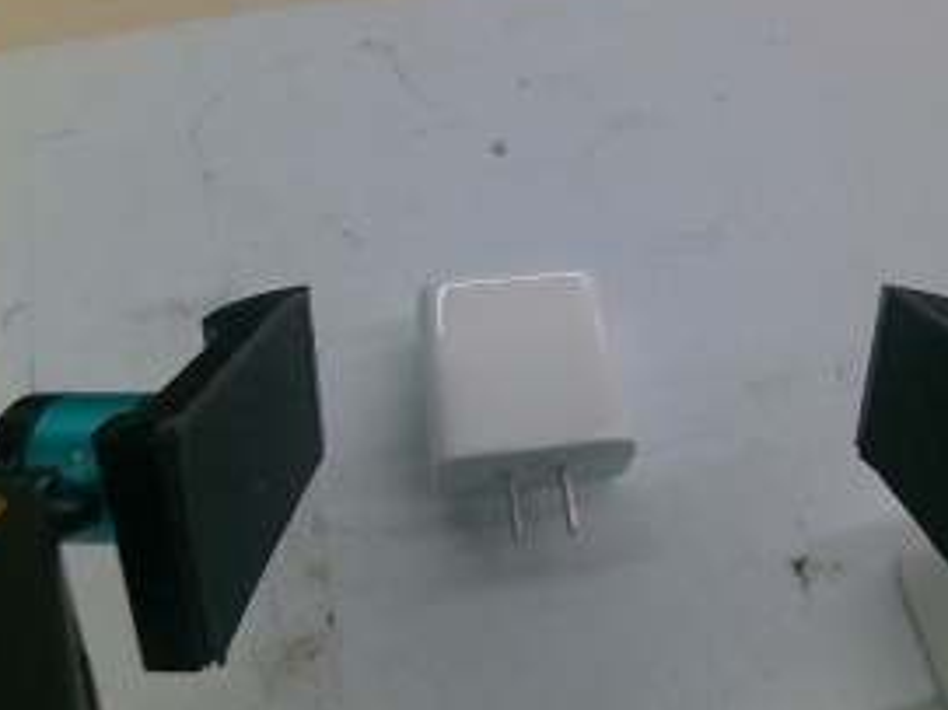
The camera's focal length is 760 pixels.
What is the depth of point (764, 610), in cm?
17.7
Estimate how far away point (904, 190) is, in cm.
25.2
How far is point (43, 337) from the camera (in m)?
0.204
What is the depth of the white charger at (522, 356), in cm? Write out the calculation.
True size: about 5.1 cm
Edge pixels: (516, 276), (534, 485)
Size in the image = sqrt((534 - 516)^2 + (485 - 276)^2) = 210 px
Distance = focal length * true size / size in the image = 760 * 5.1 / 210 = 18.5 cm
